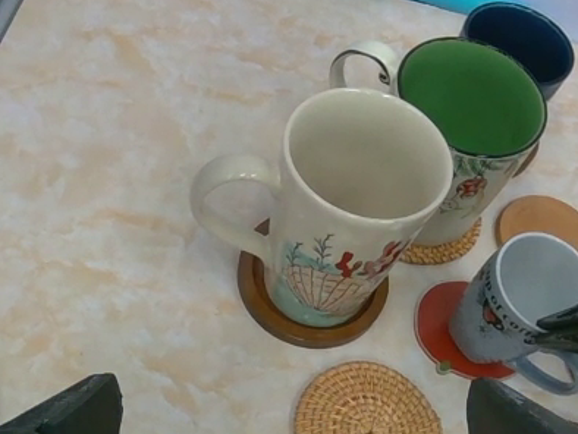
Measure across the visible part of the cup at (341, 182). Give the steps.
Physical span ≈ 12.8 cm
Edges: (260, 258), (418, 112)
Span in the image = sqrt((418 - 260)^2 + (258 - 112)^2) = 215 px
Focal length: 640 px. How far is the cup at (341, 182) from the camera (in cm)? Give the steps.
Distance = focal length * physical span / span in the image = 640 * 12.8 / 215 = 38.1 cm
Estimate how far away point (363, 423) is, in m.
0.416
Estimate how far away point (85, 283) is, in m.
0.433
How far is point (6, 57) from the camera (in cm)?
51.1
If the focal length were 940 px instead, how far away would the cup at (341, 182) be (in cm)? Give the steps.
Distance = focal length * physical span / span in the image = 940 * 12.8 / 215 = 56.0 cm
